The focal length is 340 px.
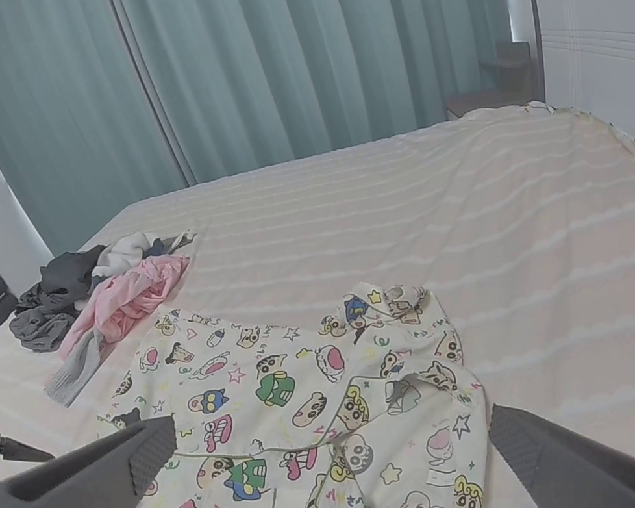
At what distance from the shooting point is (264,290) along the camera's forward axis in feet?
2.087

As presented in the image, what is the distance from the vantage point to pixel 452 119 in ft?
4.691

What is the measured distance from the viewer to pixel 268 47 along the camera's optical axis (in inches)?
53.50

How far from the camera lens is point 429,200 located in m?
0.701

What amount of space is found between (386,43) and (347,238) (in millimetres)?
1086

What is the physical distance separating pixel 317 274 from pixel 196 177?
1.409 m

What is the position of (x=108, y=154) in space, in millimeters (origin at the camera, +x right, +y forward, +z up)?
(-1244, 1767, 586)

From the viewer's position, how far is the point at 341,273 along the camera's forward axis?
0.607m

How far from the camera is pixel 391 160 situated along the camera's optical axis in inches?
39.98

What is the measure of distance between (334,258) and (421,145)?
1.921 ft

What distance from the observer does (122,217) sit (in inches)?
58.64

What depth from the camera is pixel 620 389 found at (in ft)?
0.800

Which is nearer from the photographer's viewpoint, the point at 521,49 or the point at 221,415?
the point at 221,415

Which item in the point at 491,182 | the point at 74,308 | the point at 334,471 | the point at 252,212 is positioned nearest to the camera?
the point at 334,471

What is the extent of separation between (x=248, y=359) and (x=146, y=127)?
5.370ft

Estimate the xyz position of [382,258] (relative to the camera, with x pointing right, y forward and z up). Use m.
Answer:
(0.118, 0.601, -0.009)

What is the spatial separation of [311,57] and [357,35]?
8.74 inches

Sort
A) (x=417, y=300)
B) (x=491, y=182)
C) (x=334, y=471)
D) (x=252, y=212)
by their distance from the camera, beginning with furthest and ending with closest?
(x=252, y=212)
(x=491, y=182)
(x=417, y=300)
(x=334, y=471)

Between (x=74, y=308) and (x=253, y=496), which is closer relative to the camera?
(x=253, y=496)

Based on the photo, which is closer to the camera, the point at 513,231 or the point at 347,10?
the point at 513,231

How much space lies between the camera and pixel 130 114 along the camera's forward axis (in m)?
1.605

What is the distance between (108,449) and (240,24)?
1.664 metres

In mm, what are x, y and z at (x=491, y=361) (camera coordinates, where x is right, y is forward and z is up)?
(203, 355, -126)
